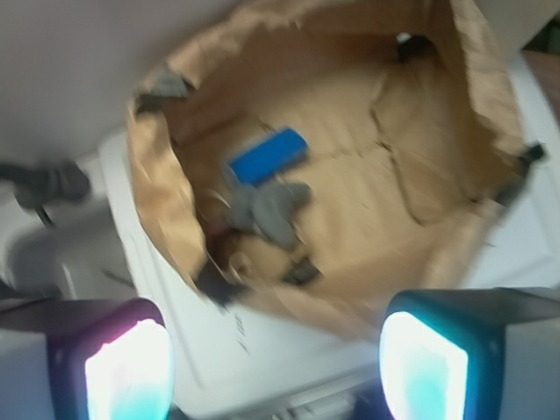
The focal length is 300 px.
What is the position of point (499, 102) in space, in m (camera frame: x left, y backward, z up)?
(-0.120, -0.156, 0.058)

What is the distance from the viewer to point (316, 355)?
0.891 ft

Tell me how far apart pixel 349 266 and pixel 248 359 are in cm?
13.2

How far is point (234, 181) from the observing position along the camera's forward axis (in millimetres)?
270

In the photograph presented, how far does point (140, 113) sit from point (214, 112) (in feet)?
0.32

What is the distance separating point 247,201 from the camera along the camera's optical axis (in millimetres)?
258

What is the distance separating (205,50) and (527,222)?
313mm

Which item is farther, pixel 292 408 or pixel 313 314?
pixel 292 408

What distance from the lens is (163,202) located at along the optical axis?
193mm

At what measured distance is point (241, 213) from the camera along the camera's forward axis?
26.1cm

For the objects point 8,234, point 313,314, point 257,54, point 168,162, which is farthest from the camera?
point 8,234

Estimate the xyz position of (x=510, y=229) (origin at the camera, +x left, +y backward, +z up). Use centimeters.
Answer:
(-21.3, -26.5, -1.8)

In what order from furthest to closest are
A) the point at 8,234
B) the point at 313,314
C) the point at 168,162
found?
the point at 8,234 > the point at 168,162 > the point at 313,314

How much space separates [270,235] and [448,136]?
0.621 ft

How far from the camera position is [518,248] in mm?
263

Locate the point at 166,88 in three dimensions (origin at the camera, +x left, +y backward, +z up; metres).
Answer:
(0.078, -0.197, 0.084)

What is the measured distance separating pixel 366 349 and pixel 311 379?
0.06m

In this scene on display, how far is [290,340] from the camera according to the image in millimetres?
275

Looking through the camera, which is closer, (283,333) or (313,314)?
(313,314)

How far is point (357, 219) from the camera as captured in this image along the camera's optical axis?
276mm

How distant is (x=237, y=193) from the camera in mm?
266

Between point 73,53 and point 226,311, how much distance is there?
26.7 cm

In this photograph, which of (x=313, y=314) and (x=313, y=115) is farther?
(x=313, y=115)
